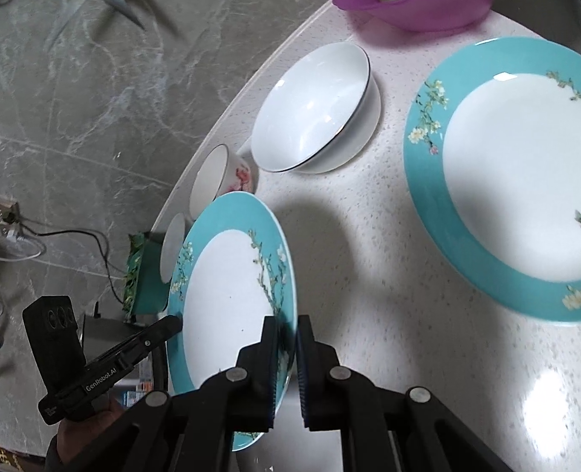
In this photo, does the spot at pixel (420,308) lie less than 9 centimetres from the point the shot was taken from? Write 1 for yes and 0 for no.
0
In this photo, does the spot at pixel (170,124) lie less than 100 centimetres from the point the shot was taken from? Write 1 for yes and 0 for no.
1
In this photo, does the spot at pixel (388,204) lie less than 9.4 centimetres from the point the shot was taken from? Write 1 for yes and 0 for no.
0
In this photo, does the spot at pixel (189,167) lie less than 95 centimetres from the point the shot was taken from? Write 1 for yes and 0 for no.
1
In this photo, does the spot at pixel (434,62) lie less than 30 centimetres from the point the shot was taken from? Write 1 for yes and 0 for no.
1
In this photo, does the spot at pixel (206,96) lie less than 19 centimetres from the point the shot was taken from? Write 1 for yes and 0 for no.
0
